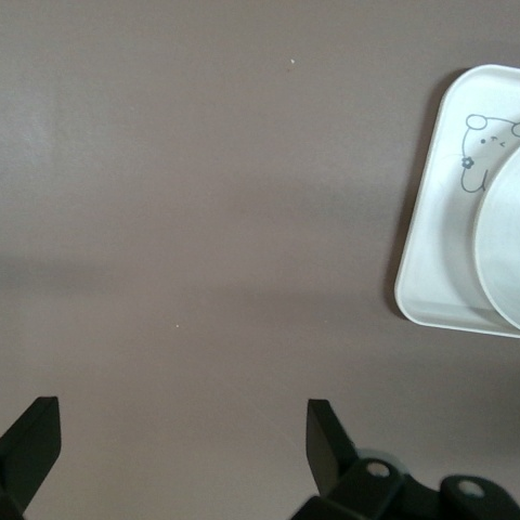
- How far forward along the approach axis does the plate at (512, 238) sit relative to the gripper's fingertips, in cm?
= 21.5
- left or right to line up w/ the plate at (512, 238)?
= right
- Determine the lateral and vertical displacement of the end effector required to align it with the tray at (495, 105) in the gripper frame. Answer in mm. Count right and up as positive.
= (249, 178)
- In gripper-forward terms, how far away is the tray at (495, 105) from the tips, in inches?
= 7.9
